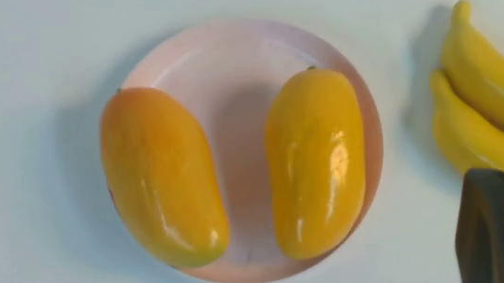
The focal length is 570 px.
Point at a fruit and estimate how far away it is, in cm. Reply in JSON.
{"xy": [156, 153], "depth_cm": 33.0}
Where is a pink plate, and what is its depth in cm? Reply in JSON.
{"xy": [224, 69], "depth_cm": 42.0}
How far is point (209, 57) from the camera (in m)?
0.421
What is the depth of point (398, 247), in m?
0.382
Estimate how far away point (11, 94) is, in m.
0.407
